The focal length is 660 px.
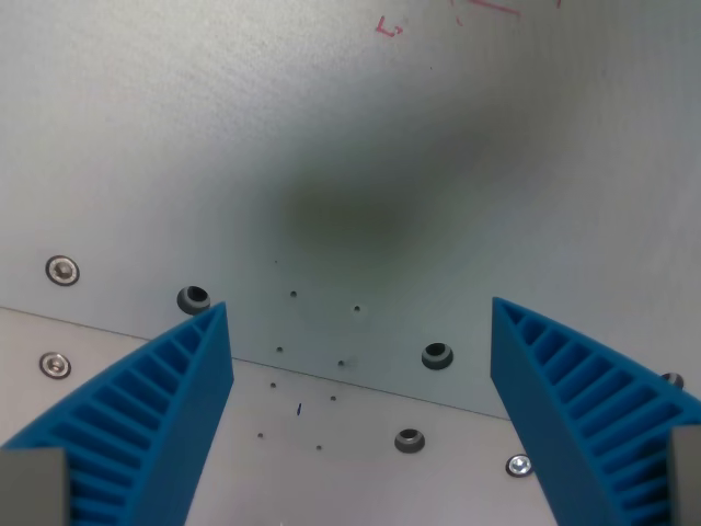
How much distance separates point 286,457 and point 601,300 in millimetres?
209

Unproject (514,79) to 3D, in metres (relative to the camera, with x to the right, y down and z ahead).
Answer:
(0.074, -0.088, 0.309)

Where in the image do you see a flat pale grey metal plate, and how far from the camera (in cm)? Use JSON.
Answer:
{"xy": [329, 143], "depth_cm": 32.2}

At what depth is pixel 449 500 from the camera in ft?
1.41

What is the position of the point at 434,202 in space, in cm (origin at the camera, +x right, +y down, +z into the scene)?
(4.1, -3.4, 33.6)

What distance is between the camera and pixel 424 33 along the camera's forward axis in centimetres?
30.0

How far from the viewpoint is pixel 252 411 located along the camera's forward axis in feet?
1.30

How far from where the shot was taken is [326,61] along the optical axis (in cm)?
30.5

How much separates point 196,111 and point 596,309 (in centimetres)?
23.5

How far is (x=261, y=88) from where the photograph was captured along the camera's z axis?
310mm

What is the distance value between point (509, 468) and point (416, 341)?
11.3 cm

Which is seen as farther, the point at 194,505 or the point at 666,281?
the point at 194,505

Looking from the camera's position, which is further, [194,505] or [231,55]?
[194,505]

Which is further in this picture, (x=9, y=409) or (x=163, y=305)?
(x=9, y=409)

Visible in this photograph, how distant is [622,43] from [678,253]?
116mm

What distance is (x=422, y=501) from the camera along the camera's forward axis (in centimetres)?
42.9

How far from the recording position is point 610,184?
13.10 inches

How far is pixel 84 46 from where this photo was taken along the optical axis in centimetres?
30.2
